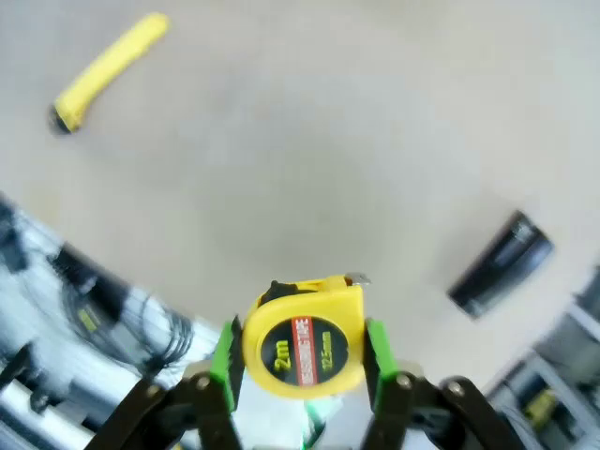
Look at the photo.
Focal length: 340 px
1. What depth would a depth sensor at the camera report for the round yellow-and-black tape measure seen at (302, 362)?
A. 8.0 inches
B. 5.5 inches
C. 11.7 inches
B. 5.5 inches
2. Which is farther away in this picture, the point at (304, 144) or the point at (395, 423)?
A. the point at (395, 423)
B. the point at (304, 144)
B. the point at (304, 144)
3. Determine whether the black stapler seen at (498, 265) is located at a distance greater than 7.5 inches from the camera.
A. Yes
B. No
A. Yes
4. Is distance camera to the point at (338, 132) smaller than 7 inches?
A. Yes
B. No
B. No
5. Find the real distance, not the image one, between the black stapler seen at (498, 265) and the round yellow-and-black tape measure seen at (302, 362).
A. 9.6 inches
B. 15.1 inches
A. 9.6 inches
6. Which one is deeper in the image, the point at (292, 295) or the point at (14, 200)?
A. the point at (14, 200)
B. the point at (292, 295)
A. the point at (14, 200)
7. Estimate, in the real 3D scene, the distance from the point at (14, 200) to the point at (304, 144).
A. 21.8 inches
B. 12.8 inches
C. 7.5 inches
B. 12.8 inches
8. How far from the point at (37, 181) is the point at (395, 423)?
A. 14.7 inches
B. 5.0 inches
C. 25.2 inches
D. 8.6 inches
A. 14.7 inches
